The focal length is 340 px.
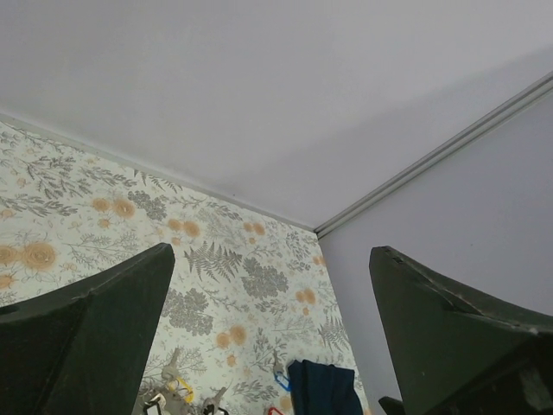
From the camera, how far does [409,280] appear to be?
0.110 meters

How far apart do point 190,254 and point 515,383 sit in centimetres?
65.8

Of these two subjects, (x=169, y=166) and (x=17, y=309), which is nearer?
(x=17, y=309)

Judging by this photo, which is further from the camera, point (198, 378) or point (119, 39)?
point (198, 378)

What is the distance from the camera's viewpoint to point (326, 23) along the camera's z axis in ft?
1.827

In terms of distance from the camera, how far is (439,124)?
0.821 m

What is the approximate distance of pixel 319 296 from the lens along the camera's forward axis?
2.999 ft

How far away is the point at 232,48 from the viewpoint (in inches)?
21.99

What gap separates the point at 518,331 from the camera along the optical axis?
6.1 cm

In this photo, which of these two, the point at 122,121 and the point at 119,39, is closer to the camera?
the point at 119,39

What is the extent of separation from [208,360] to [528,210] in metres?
0.739

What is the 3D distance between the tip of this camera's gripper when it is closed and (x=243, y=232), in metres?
0.692

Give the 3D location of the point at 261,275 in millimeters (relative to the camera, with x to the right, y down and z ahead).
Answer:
(-40, 150, 796)

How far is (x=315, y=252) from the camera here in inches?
40.32

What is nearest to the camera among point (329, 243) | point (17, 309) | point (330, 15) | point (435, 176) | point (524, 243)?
point (17, 309)

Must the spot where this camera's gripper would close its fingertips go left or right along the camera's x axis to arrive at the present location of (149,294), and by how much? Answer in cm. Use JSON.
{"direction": "left", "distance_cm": 4.4}

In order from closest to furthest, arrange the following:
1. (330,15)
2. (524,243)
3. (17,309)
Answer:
(17,309) → (330,15) → (524,243)

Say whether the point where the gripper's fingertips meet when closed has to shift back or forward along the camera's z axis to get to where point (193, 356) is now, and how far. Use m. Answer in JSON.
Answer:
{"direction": "forward", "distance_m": 0.416}

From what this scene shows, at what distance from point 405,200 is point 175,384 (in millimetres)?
739

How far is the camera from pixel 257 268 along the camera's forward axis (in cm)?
79.7

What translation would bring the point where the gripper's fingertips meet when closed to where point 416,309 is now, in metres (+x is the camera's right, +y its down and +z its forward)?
(0.047, 0.012, -0.044)

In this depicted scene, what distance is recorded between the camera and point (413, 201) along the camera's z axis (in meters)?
0.931

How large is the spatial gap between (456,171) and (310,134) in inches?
16.21

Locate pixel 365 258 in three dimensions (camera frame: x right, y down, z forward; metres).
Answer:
(0.254, 0.138, 0.989)

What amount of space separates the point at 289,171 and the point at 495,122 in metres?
0.522

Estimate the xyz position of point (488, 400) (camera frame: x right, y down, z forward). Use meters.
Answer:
(0.045, 0.040, 0.070)

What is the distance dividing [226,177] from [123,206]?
10.41 inches
